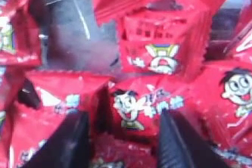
How deep is the candy at x=138, y=106 relative to the fingertips, in the gripper's pointing direction (centimeters)?
Approximately 1.3 cm.
My hand camera: how far up or down to the candy at x=138, y=106 from my aim (centimeters)?
Up by 0.3 cm.
What's the left-right separation from the fingertips to the candy at x=138, y=106 (centimeters)?
Right by 0.5 cm.
